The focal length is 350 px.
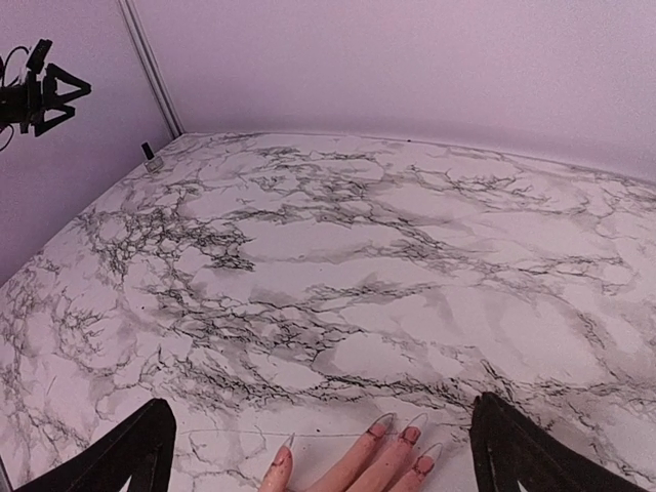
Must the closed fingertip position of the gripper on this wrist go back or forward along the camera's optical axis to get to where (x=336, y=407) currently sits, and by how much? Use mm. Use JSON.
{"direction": "forward", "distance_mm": 156}

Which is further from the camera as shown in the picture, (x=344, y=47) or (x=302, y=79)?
(x=302, y=79)

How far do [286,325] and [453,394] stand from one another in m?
0.16

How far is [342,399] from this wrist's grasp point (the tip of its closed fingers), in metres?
0.18

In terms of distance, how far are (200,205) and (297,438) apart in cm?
40.1

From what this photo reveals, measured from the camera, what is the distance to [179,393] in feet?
0.94

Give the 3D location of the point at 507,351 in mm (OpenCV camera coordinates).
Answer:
(151, 86, 247)

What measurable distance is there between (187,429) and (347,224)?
27.9cm

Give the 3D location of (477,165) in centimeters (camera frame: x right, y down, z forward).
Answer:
(21.8, -10.8, 44.8)

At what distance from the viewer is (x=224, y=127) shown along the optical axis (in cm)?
80.5

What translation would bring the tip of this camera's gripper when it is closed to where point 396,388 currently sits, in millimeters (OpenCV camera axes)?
(58, 59, 157)

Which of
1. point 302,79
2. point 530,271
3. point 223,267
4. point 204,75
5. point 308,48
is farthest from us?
point 204,75

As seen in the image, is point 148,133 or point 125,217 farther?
point 148,133

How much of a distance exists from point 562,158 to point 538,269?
244mm

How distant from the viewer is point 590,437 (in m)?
0.17

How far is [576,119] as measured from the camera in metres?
0.38

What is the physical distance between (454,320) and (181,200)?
0.47 m

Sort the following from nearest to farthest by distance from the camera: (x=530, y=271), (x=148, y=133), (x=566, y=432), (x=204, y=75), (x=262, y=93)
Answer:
(x=566, y=432), (x=530, y=271), (x=262, y=93), (x=204, y=75), (x=148, y=133)

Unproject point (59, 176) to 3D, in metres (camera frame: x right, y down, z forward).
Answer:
(-0.598, -0.154, 0.657)

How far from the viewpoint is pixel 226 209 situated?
507 millimetres

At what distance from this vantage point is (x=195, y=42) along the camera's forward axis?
66.6cm

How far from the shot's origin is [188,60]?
2.347 feet

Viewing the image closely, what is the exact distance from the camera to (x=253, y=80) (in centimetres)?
66.3

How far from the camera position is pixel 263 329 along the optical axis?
0.32 meters

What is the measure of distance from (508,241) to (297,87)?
18.62 inches

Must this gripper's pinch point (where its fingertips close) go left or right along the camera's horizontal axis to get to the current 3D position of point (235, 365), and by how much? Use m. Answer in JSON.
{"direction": "left", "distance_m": 0.076}

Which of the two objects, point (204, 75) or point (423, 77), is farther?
point (204, 75)
